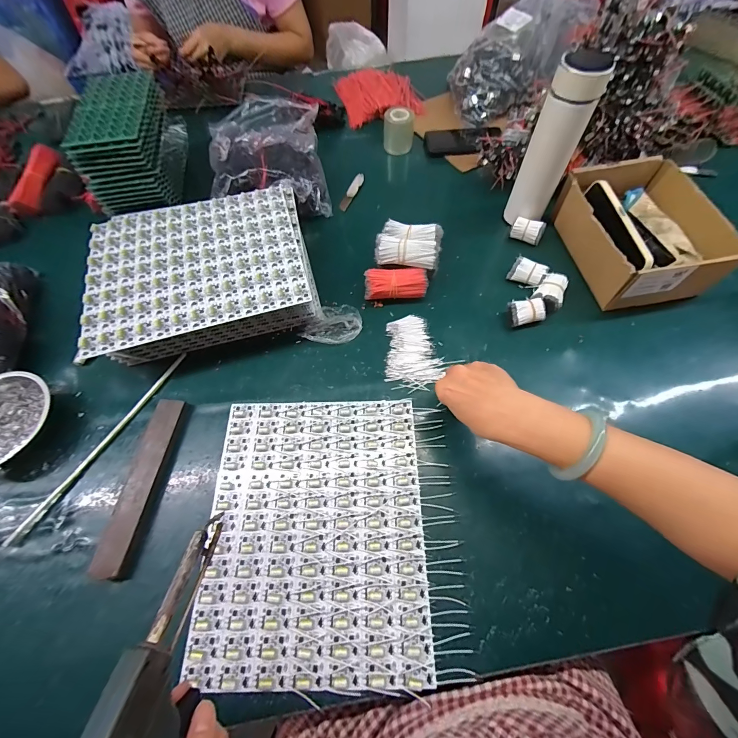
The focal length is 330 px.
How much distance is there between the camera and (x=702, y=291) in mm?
505

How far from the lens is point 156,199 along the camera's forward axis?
0.567m

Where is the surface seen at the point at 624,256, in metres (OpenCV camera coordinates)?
(0.348, -0.154, 0.454)

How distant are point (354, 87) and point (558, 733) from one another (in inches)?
44.42

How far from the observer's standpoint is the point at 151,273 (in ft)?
1.529

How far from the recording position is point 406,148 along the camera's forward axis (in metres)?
0.716

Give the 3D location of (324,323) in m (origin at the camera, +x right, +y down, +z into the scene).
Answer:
(-0.067, -0.068, 0.504)

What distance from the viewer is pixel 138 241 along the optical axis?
0.491 meters

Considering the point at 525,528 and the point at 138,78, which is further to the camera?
the point at 138,78

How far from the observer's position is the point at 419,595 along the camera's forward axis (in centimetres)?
34.8

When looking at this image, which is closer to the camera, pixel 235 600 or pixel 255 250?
pixel 235 600

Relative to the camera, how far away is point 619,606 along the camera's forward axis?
0.334 meters

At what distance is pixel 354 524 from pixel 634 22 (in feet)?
2.515

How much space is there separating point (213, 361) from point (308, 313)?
0.513ft

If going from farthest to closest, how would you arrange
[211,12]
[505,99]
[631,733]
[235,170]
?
[211,12], [505,99], [235,170], [631,733]

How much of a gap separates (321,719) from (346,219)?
0.703m

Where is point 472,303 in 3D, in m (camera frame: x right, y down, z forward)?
(0.165, -0.105, 0.530)

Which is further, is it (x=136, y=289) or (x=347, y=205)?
(x=347, y=205)

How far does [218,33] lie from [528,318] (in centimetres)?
95.8

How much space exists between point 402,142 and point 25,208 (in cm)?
72.9

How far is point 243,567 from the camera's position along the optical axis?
36.7 cm

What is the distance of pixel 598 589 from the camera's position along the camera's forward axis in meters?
0.343

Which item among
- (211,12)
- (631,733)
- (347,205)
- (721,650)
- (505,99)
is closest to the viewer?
(721,650)
